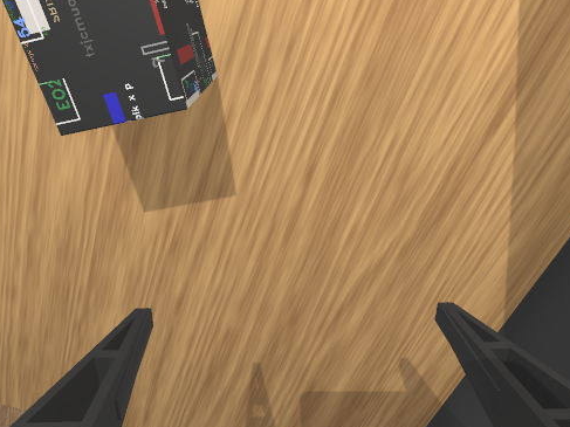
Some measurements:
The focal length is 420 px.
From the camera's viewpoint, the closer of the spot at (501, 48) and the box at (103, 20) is the box at (103, 20).
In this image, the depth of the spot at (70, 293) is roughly 35 cm.
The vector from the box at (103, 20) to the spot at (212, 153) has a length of 14 cm.
